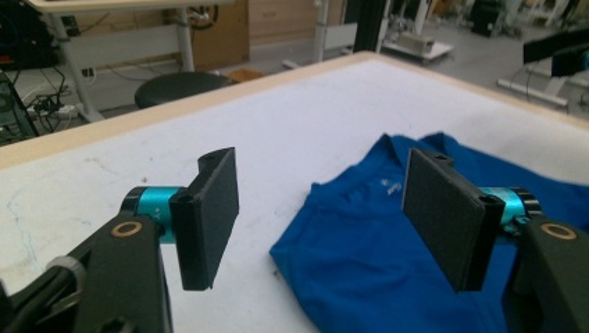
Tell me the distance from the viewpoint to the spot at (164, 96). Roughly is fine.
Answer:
93 centimetres
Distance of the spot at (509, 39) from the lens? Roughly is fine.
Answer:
362 centimetres
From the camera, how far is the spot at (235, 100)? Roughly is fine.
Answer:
42 centimetres
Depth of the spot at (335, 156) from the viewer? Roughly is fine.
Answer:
33 centimetres
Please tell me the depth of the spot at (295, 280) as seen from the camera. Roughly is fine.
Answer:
19 centimetres
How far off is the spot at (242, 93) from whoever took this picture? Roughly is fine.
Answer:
44 centimetres
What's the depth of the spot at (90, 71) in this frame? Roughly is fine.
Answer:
202 centimetres
